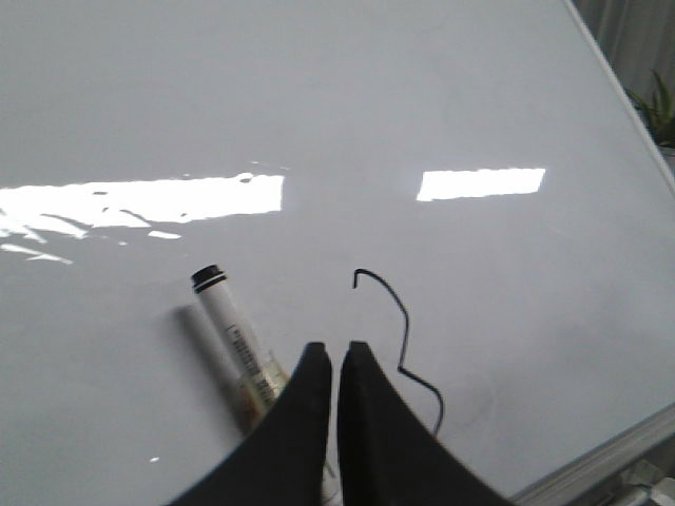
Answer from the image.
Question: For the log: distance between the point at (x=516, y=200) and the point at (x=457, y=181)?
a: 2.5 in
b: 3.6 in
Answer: a

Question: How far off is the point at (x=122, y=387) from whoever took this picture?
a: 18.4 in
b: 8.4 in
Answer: b

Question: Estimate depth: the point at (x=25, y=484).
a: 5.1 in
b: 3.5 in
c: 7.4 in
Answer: c

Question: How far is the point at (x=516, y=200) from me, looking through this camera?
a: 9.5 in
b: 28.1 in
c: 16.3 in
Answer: c

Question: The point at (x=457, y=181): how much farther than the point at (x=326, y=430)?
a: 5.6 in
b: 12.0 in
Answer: b

